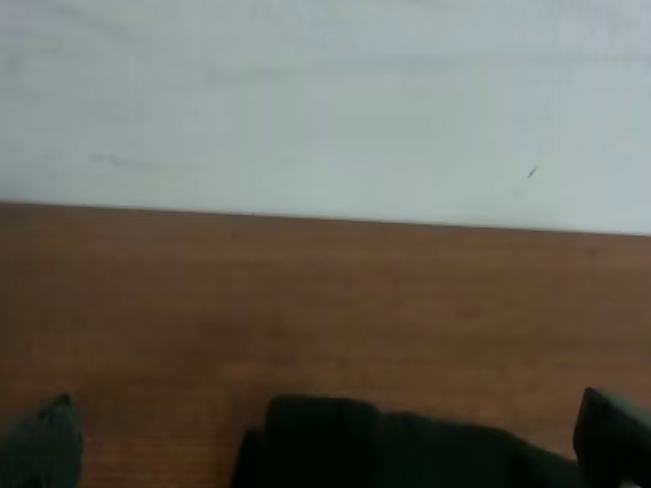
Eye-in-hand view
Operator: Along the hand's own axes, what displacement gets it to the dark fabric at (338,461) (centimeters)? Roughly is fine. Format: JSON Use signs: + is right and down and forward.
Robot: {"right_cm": 0, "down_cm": 7, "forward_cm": 5}
